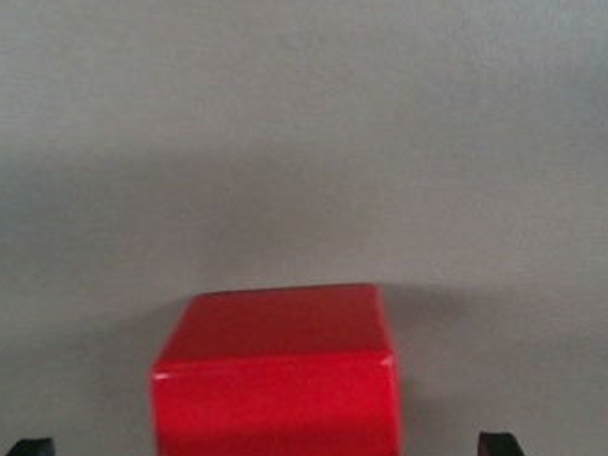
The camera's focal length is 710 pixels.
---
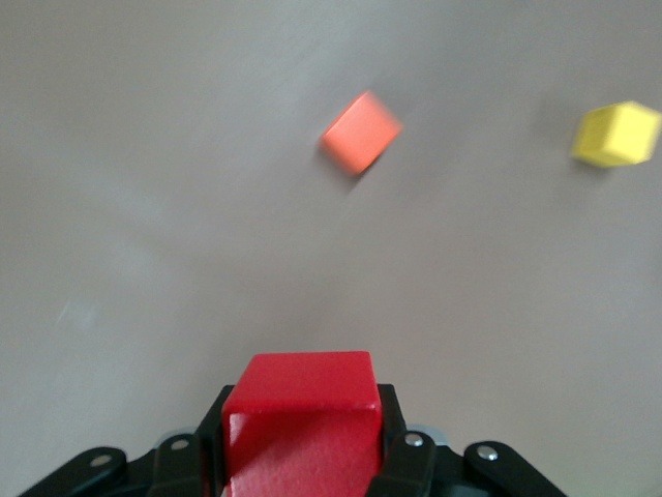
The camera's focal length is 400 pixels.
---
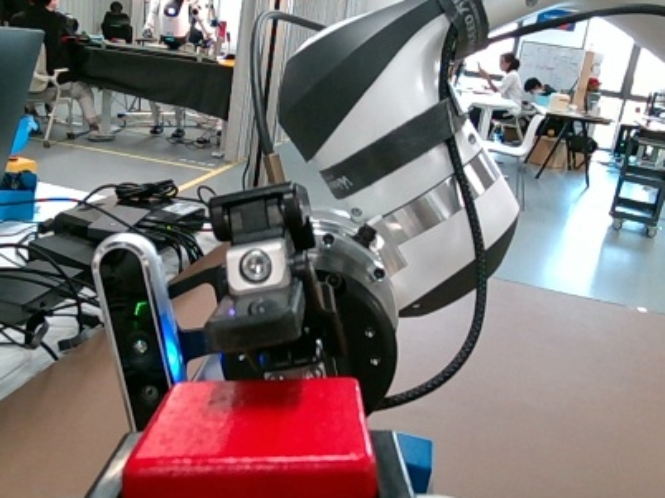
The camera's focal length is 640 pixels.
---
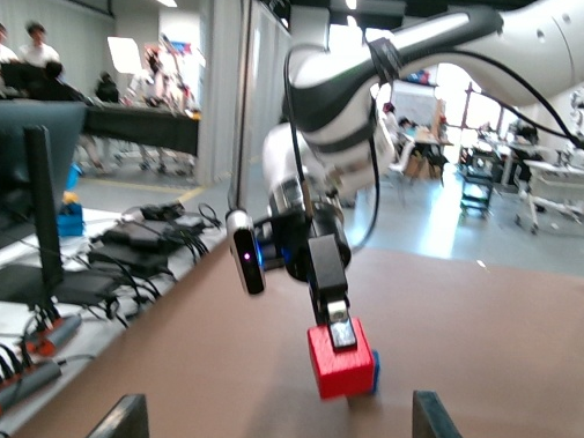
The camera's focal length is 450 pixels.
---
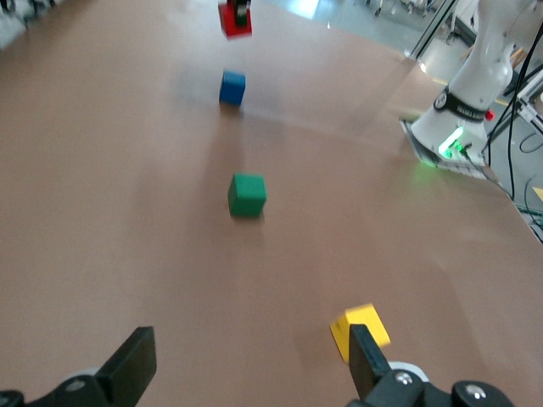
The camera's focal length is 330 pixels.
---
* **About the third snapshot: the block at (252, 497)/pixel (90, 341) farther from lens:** pixel (90, 341)
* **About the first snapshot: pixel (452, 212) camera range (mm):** 180
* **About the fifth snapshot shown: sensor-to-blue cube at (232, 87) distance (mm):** 713
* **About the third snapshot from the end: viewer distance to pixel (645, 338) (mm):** 1174
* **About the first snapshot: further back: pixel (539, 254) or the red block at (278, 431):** pixel (539, 254)
